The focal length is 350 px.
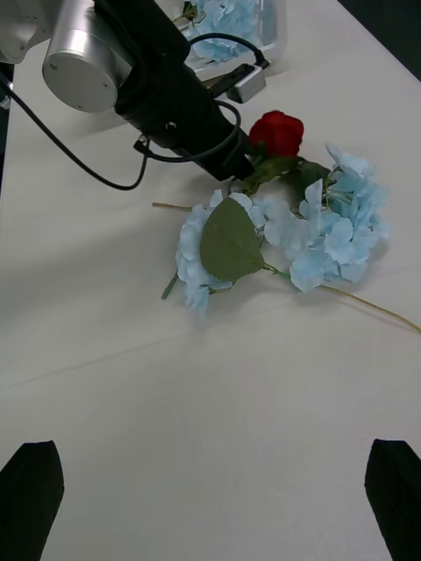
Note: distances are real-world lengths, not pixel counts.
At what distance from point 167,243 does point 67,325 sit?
0.561ft

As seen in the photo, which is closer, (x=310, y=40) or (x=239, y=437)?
(x=239, y=437)

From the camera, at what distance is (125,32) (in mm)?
301

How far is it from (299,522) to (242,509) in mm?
51

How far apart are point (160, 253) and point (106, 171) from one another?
210 mm

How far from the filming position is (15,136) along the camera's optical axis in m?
0.683

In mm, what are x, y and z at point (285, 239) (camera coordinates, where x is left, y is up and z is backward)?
(-89, 47, -388)

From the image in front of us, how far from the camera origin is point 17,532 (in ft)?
0.267

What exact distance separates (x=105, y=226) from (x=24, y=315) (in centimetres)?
16.9

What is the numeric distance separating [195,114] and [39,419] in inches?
15.10

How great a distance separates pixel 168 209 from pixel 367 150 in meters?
0.301

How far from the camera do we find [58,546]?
327 mm

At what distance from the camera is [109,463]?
0.354 m

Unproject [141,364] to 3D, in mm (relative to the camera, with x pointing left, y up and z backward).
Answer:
(75, -96, -400)

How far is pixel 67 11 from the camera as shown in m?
0.292

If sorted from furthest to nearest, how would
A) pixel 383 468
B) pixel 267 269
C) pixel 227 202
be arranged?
pixel 267 269, pixel 227 202, pixel 383 468

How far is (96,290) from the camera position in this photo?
1.521ft

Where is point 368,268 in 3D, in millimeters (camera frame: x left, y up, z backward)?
(-192, 15, -406)

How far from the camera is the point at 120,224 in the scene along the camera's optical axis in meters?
0.513

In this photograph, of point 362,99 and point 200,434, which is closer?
point 200,434

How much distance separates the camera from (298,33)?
2.216 feet

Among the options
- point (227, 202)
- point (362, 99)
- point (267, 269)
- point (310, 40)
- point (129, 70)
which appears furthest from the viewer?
point (310, 40)

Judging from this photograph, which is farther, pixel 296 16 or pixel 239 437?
pixel 296 16
